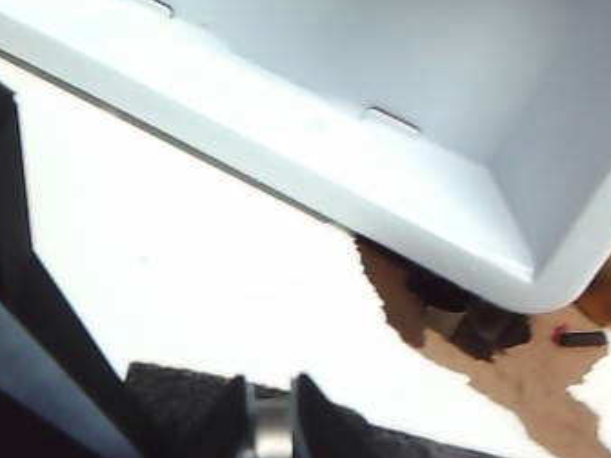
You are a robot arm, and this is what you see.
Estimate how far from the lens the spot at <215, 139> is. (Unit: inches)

10.4 in from the camera.

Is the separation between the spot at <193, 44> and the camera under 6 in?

No.

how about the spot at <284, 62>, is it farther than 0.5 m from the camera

No.

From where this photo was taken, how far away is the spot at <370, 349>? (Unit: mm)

That's 228 mm.

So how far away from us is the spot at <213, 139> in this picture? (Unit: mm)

It's roughly 264 mm from the lens.

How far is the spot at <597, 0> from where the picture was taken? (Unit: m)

About 0.234 m from the camera.

